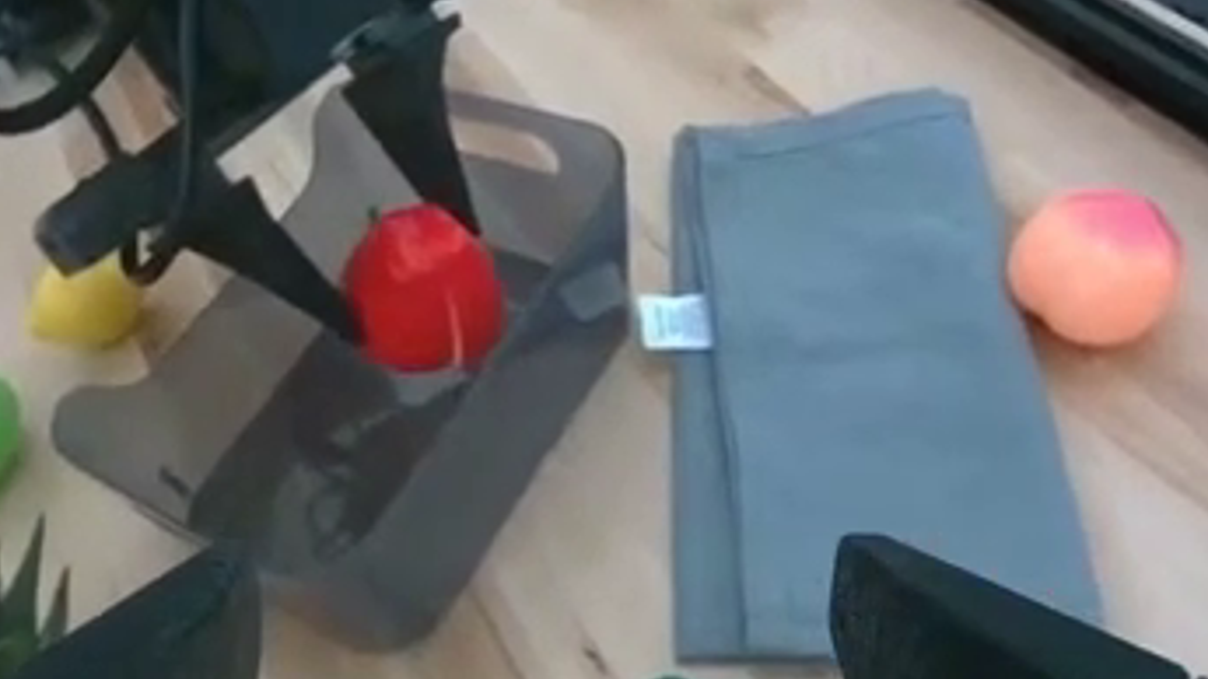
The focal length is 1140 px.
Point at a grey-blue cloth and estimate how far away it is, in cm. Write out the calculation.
Position in the image: (863, 414)
Endpoints: (678, 403), (1031, 350)
Size in pixels = sqrt((1031 - 678)**2 + (403 - 350)**2) = 357 px
Actual size ~ 11.9 cm
Depth = focal length * actual size / size in pixels = 1140 * 11.9 / 357 = 38.0 cm
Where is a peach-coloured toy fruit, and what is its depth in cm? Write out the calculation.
Position in the image: (1094, 267)
Endpoints: (1095, 190), (1095, 344)
Size in pixels = 344 - 190 = 154 px
Actual size ~ 5.1 cm
Depth = focal length * actual size / size in pixels = 1140 * 5.1 / 154 = 37.8 cm
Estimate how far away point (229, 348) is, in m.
0.451
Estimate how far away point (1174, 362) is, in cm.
37.9
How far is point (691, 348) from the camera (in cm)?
42.7
